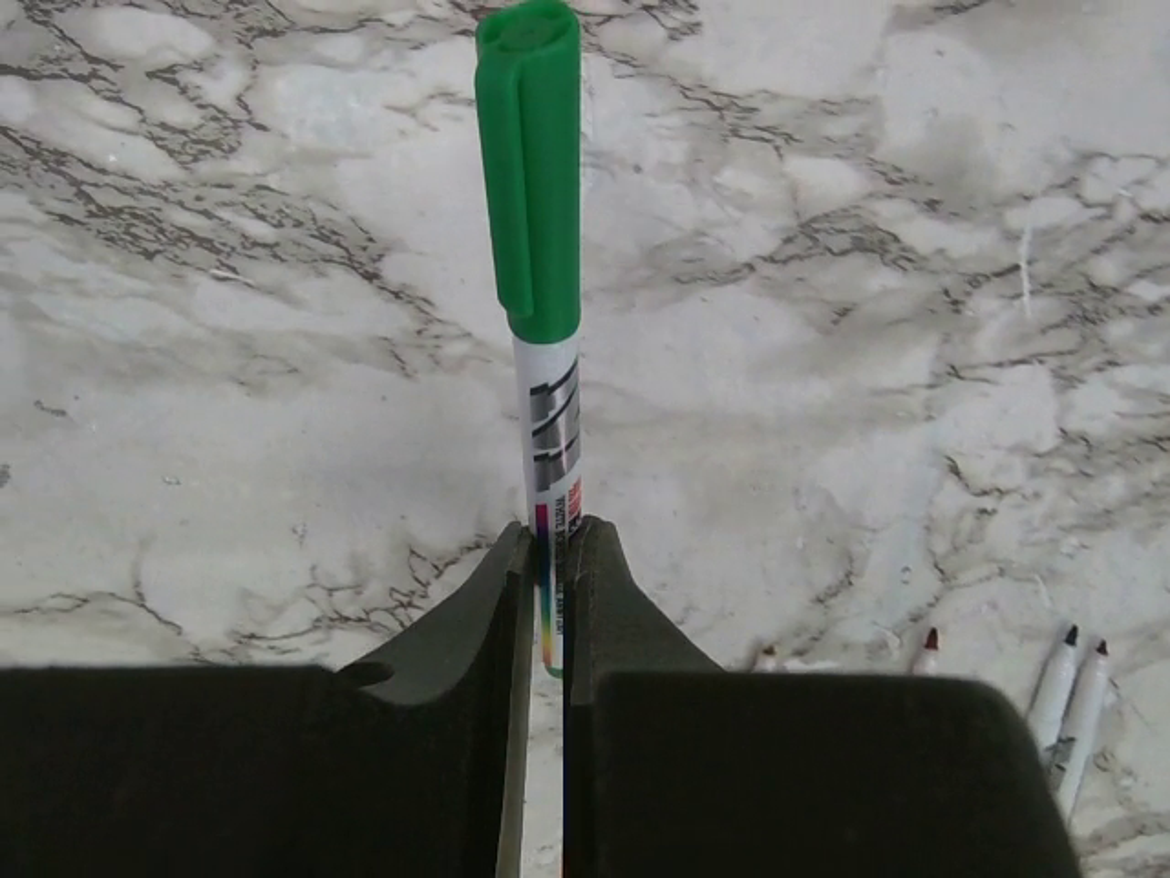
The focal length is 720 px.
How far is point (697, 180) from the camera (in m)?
0.173
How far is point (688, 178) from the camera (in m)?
0.172
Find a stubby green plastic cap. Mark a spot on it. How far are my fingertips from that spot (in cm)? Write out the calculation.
Where the fingertips would meet: pixel (557, 538), depth ≈ 14.9 cm
Stubby green plastic cap: pixel (531, 41), depth ≈ 7.9 cm
Ahead = object depth - fingertip depth = 7.9 - 14.9 = -7.0 cm
Right of the fingertips ≈ 0.0 cm
Down from the fingertips ≈ -6.3 cm
Straight-line distance = sqrt(ahead^2 + right^2 + down^2) = sqrt((-7.0)^2 + 0.0^2 + (-6.3)^2) = 9.4 cm
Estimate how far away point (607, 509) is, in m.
0.194
